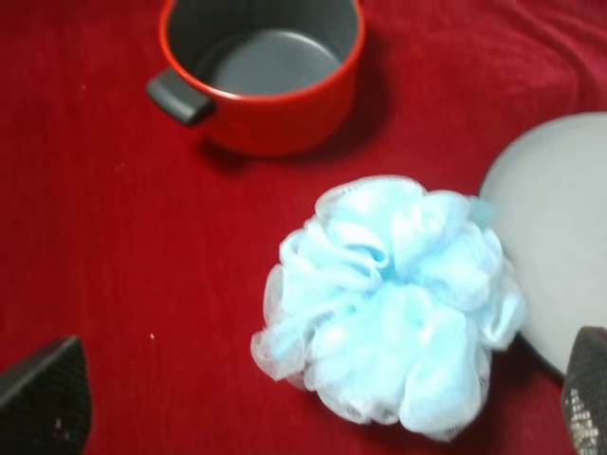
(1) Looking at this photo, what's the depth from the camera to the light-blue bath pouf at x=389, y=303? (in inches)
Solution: It's roughly 11.3in from the lens.
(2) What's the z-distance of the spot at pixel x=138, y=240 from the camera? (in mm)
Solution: Estimated at 411mm.
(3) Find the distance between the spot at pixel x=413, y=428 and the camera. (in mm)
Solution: Somewhere near 282mm.
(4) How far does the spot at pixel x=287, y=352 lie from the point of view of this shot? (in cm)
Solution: The spot at pixel x=287, y=352 sits about 29.8cm away.
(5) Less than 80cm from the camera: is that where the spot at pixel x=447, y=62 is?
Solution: yes
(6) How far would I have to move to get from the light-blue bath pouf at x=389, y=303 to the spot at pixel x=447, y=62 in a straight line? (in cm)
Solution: About 28.4cm.
